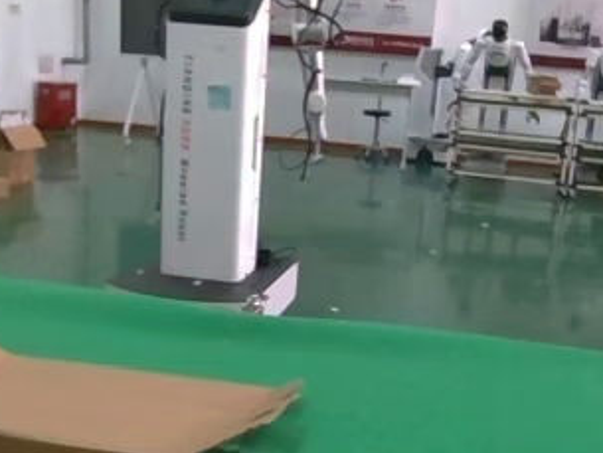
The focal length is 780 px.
Measure how much further back point <451, 62> is relative to point <248, 452>.
6.03 meters
Check which of point <414, 103> and point <212, 436> is farther from the camera.
point <414, 103>
Which of point <600, 319> and point <66, 28> is the camera farther from?
point <66, 28>
Would you say point <44, 20> sits under 12 meters away from the camera?
yes
Give an estimate of the distance between point <600, 319> and point <451, 62>.
3.66 meters
